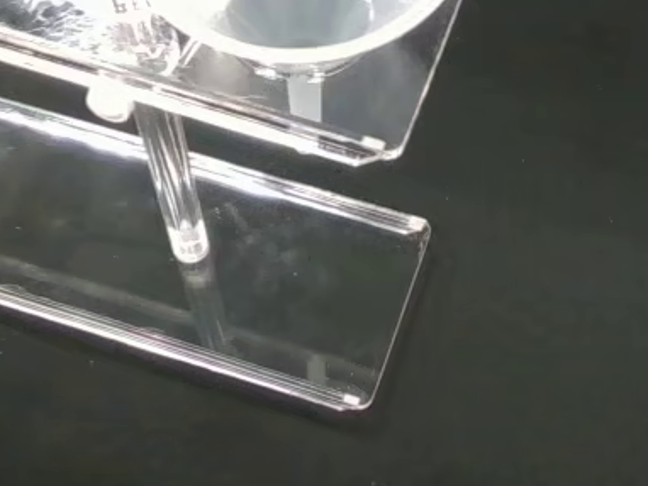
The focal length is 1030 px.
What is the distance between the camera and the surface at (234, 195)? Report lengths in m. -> 0.483 metres.
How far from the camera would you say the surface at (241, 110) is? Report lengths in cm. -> 29.4 centimetres.
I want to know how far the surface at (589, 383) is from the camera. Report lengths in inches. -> 17.2 inches.
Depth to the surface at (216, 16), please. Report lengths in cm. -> 29.0 centimetres.
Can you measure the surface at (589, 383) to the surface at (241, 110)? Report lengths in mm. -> 220 millimetres.
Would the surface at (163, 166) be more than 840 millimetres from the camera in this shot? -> No.
